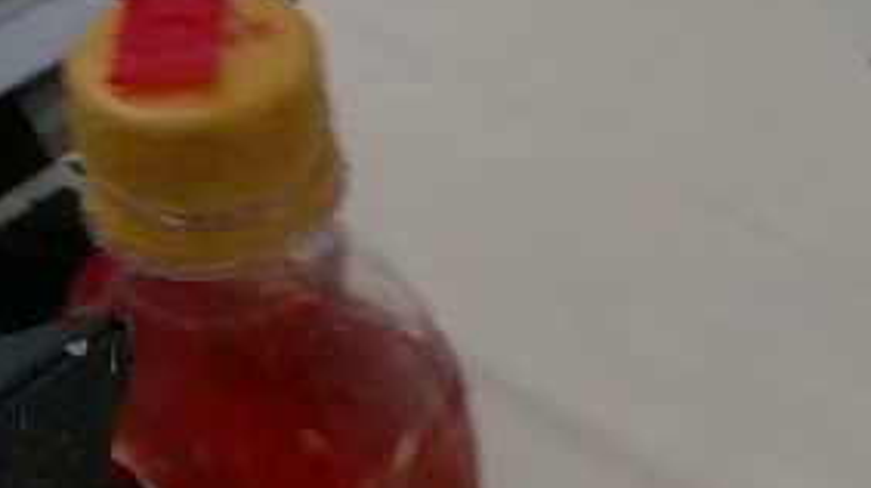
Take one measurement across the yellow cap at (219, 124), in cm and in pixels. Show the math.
Actual size ≈ 2.8 cm
Edge pixels: (80, 152), (325, 104)
Size in the image = √((325 − 80)² + (152 − 104)²) = 250 px
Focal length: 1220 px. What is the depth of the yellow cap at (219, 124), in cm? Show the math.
Distance = focal length × actual size ÷ size in the image = 1220 × 2.8 ÷ 250 = 13.7 cm
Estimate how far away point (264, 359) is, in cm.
16.0
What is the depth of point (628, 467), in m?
0.340
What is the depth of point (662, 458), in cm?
34.2
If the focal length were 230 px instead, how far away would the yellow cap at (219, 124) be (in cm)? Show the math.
Distance = focal length × actual size ÷ size in the image = 230 × 2.8 ÷ 250 = 2.6 cm
